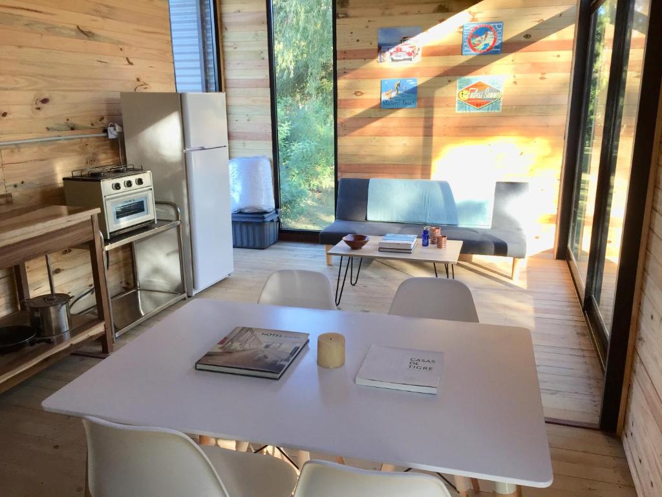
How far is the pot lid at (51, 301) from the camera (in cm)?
307.2
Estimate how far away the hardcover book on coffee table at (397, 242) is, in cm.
385.5
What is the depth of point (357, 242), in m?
3.920
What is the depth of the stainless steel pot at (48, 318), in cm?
304.5
